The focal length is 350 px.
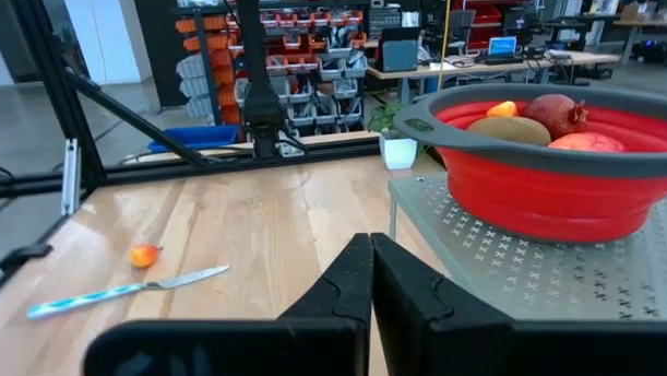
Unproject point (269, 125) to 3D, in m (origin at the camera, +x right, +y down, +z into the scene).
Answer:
(-0.139, -0.135, 0.761)

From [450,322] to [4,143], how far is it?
4.62 m

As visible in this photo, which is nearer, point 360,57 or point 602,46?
point 360,57

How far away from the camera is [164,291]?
17.76 inches

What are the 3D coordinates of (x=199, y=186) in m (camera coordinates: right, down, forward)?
(-0.279, -0.003, 0.734)

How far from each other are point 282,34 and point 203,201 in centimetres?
196.5

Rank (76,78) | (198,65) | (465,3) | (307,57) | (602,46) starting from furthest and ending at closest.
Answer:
(602,46)
(465,3)
(198,65)
(307,57)
(76,78)

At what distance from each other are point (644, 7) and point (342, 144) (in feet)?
20.39

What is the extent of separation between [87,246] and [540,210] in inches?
24.42

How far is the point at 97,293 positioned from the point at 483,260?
0.46 m

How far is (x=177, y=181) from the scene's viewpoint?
2.505 feet

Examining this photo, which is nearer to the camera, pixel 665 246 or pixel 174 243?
pixel 665 246

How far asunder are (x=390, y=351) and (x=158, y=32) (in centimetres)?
431.7

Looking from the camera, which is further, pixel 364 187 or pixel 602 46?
pixel 602 46

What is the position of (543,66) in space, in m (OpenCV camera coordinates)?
(1.561, -0.907, 2.608)

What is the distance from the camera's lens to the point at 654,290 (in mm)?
205

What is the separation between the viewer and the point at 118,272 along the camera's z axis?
490 mm

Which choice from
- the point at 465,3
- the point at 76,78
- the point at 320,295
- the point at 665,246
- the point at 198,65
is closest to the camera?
the point at 320,295

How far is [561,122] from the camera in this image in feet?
0.98

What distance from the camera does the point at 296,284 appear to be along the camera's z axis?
0.45 meters

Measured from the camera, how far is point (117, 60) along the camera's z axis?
482.9cm

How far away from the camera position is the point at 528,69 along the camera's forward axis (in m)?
2.60

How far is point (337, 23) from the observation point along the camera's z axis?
231.0 centimetres
